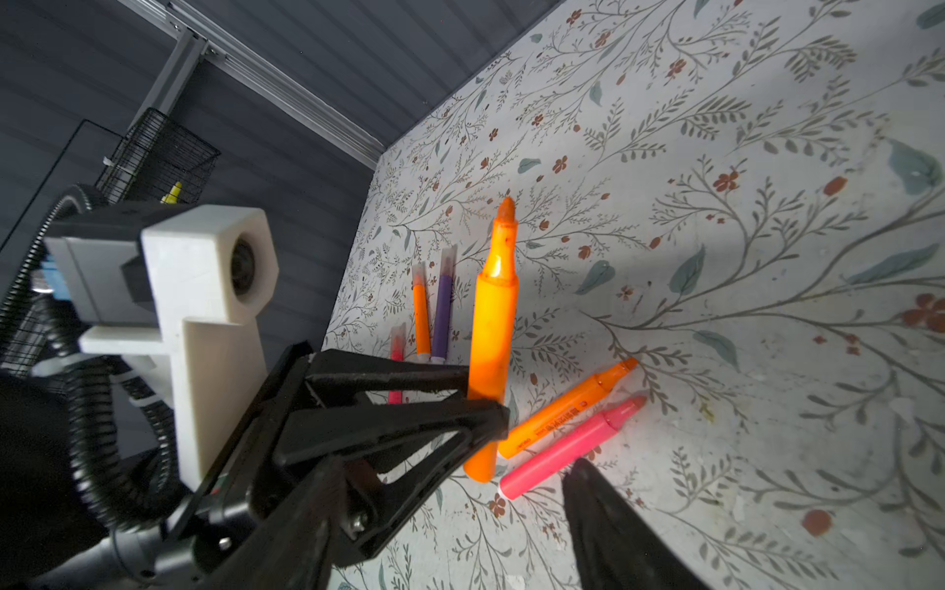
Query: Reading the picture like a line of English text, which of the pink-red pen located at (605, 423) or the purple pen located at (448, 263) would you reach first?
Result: the purple pen
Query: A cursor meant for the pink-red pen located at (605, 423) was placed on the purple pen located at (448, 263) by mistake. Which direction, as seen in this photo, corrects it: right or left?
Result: right
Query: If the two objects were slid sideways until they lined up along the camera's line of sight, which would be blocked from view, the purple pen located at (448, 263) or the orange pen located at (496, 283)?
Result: the purple pen
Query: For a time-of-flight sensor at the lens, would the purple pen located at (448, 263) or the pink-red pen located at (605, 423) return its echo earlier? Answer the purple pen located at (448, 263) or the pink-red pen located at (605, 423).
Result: the pink-red pen
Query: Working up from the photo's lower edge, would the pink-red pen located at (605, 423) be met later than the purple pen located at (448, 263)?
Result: no
